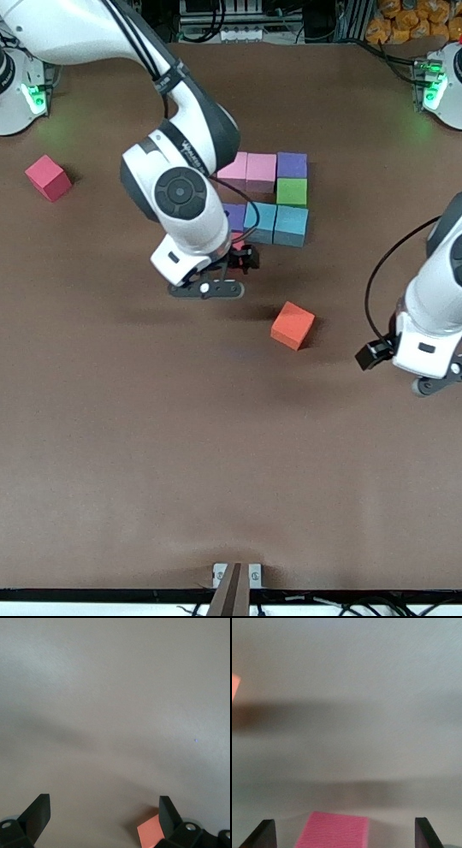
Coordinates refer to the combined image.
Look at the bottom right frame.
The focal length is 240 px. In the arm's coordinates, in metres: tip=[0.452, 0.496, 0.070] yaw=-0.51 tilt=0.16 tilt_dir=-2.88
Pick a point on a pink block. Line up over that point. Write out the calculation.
Pink block: pixel (331, 846)
Spot straight below the gripper: (358, 778)
Gap right in the picture ~ -0.018 m
Gap up in the picture ~ -0.040 m
Picture right, in the arm's axes = (cos(yaw), sin(yaw)) = (cos(-0.51), sin(-0.51)) = (0.873, -0.488)
Picture up, in the arm's axes = (-sin(yaw), cos(yaw)) = (0.488, 0.873)
Move = gap right * picture right + gap up * picture up = -0.018 * (0.873, -0.488) + (-0.040) * (0.488, 0.873) = (-0.035, -0.026) m
New position = tip + move = (0.452, 0.496) + (-0.035, -0.026) = (0.417, 0.470) m
Length of the move = sqrt((-0.035)**2 + (-0.026)**2) = 0.044 m
Already lined up (within 0.02 m)? 0.044 >= 0.02, so no
